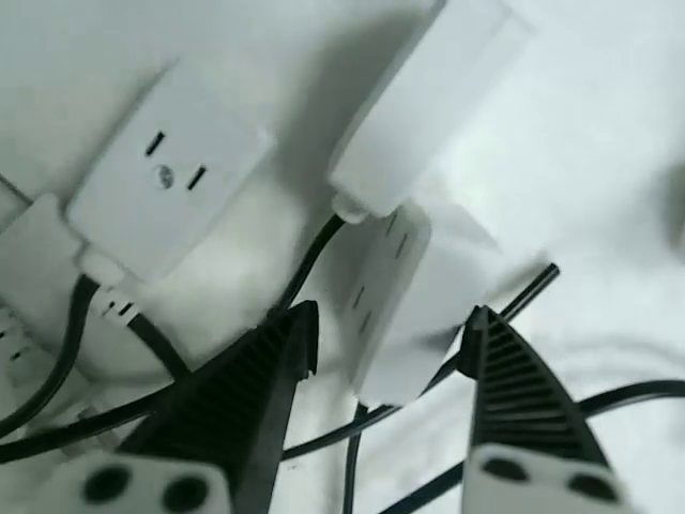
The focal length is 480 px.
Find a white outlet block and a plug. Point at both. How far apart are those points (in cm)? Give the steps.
White outlet block: pixel (431, 265), depth ~ 11.1 cm
Plug: pixel (167, 174), depth ~ 11.5 cm
Difference across the image ~ 6.5 cm
Depth difference = 11.5 - 11.1 = 0.4 cm
Total distance = sqrt(difference across the image**2 + depth difference**2) = sqrt(6.5**2 + 0.4**2) = 6.5 cm
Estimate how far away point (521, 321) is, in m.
0.146
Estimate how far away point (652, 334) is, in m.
0.147
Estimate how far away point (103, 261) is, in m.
0.124
